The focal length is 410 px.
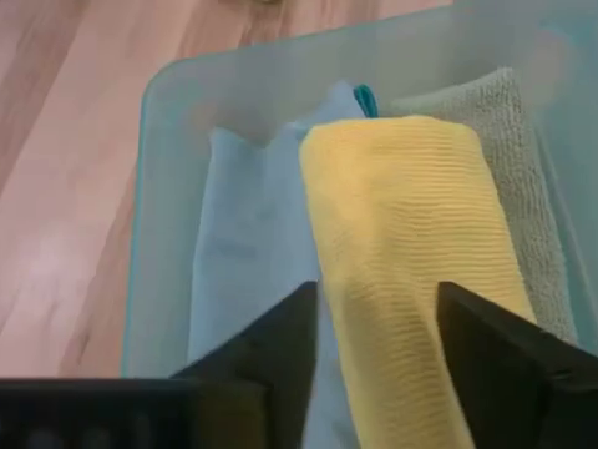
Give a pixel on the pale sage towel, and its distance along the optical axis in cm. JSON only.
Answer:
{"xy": [518, 162], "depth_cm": 15.4}

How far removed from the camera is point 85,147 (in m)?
0.27

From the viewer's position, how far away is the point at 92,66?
29.3 cm

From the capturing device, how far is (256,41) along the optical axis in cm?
26.4

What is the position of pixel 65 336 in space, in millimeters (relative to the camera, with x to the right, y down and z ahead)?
(-123, 59, 227)

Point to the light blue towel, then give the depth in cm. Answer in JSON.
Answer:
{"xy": [244, 250], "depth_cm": 17.3}

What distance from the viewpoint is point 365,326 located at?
10.7 cm

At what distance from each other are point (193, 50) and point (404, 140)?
19.7 centimetres

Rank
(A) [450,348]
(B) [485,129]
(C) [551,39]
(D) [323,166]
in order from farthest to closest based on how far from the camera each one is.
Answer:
(C) [551,39] → (B) [485,129] → (D) [323,166] → (A) [450,348]

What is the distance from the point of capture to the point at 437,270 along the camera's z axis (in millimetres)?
114

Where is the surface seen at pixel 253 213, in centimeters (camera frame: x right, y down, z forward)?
(-1.9, -0.5, 18.1)

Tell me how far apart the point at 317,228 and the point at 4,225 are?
9.10 inches

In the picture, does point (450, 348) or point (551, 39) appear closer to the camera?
point (450, 348)

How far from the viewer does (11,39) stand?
0.32 meters

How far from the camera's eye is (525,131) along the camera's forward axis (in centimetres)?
15.6

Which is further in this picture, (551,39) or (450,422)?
(551,39)

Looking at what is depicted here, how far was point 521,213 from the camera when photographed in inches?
5.97

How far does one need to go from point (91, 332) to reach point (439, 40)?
251 millimetres

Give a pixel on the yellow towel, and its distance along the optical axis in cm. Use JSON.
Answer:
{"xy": [406, 237], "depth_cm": 11.6}

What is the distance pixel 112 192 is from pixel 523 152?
0.728 feet
